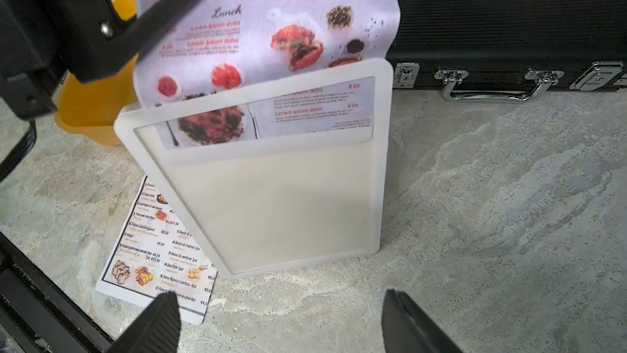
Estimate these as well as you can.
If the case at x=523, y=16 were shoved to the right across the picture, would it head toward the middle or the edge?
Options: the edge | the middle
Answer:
the edge
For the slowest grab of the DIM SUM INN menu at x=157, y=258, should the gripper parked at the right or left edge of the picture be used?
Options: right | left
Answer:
right
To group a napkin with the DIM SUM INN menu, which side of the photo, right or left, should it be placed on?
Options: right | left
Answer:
left
